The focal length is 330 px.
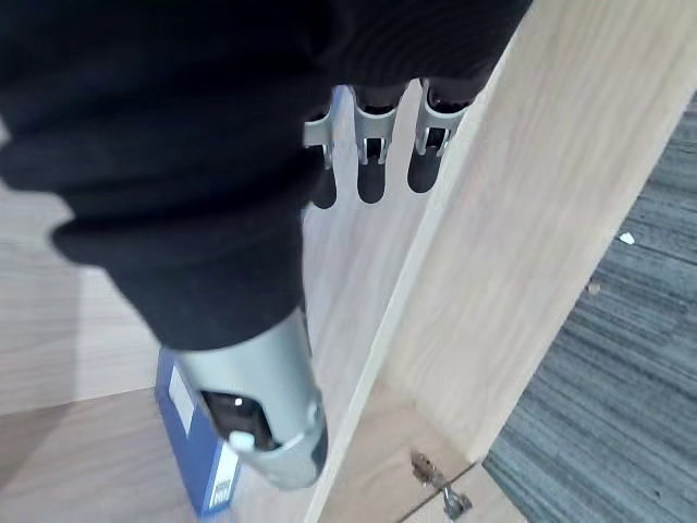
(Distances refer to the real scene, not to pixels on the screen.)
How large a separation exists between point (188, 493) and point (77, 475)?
0.131m

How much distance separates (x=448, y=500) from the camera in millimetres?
509

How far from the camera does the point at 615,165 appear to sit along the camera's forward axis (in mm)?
427

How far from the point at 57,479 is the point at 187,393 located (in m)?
0.169

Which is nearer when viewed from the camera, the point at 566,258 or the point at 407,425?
the point at 566,258

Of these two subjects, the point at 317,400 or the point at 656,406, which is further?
the point at 656,406

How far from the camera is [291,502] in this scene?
27.9cm

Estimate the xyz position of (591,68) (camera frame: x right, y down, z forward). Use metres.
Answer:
(0.347, -0.280, 0.444)

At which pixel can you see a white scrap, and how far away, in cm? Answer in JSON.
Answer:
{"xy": [623, 235], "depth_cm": 46.5}

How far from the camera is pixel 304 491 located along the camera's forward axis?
0.265 metres

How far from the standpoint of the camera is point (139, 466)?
0.419 metres

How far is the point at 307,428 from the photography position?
0.076 meters

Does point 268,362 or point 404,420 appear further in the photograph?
point 404,420

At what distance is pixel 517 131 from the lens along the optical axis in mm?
512

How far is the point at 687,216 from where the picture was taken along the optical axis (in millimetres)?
416

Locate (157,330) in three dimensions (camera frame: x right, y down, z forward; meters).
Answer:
(-0.033, 0.010, 0.060)

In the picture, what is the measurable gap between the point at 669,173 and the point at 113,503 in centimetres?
80.0

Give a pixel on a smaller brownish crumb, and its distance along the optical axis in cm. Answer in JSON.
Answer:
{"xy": [590, 288], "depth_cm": 49.2}

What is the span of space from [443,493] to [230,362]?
59.4cm
